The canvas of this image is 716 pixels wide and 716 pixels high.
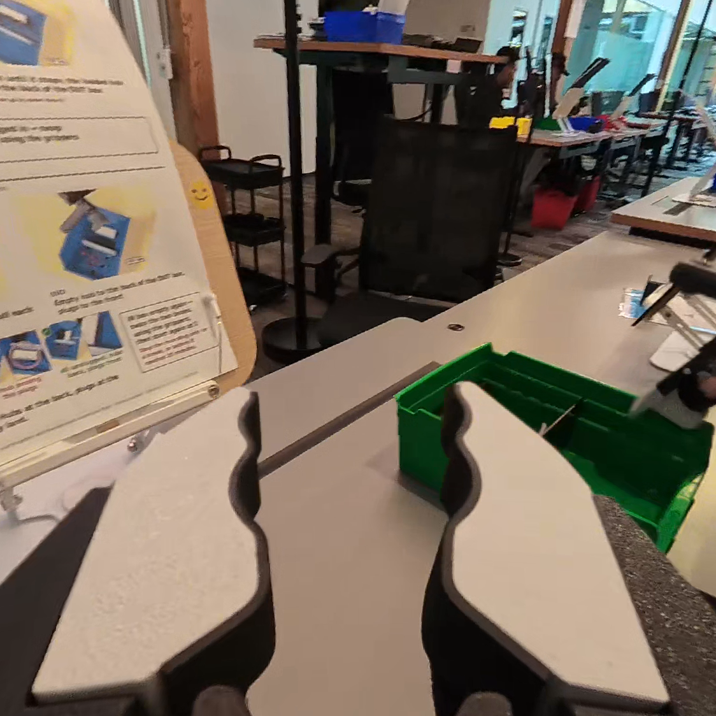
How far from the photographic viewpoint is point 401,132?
1767 millimetres

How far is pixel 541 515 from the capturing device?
0.084 m

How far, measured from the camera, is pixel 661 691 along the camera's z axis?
0.185ft

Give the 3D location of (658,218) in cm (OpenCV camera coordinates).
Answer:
(103.0, -45.3, 183.9)

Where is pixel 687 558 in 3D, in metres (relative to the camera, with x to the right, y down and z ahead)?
(0.339, 0.211, 0.504)

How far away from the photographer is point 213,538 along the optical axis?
7.8 centimetres

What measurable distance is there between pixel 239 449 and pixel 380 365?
74.8 cm

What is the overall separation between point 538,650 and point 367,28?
2.634 m

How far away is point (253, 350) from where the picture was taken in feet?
1.779

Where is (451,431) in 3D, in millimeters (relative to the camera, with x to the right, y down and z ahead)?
(23, 19, 123)

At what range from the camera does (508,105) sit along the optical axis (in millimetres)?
4464

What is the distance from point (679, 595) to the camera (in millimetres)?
69

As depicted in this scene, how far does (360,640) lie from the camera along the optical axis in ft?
1.325

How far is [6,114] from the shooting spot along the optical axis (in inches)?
15.50
